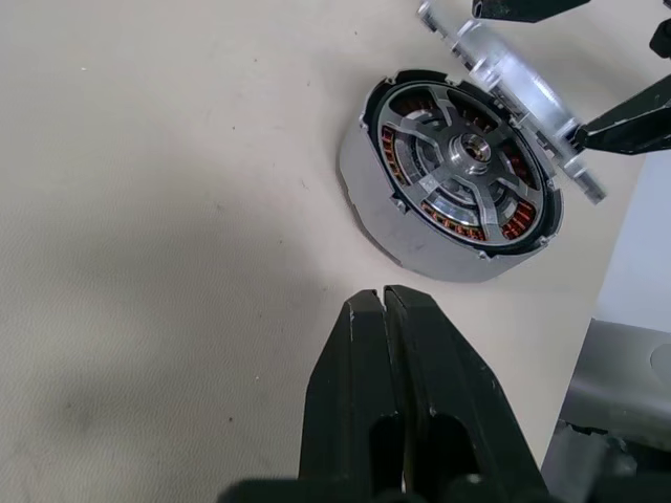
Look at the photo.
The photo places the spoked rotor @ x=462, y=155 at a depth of 15.5 centimeters.
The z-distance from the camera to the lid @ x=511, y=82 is 12.3 centimeters.
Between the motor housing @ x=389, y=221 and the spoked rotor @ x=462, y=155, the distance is 4.0 centimeters.
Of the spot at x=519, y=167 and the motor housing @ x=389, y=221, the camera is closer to the motor housing @ x=389, y=221.
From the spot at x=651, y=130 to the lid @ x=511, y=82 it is 4.1 centimeters.
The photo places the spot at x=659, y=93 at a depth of 11.2 centimeters.
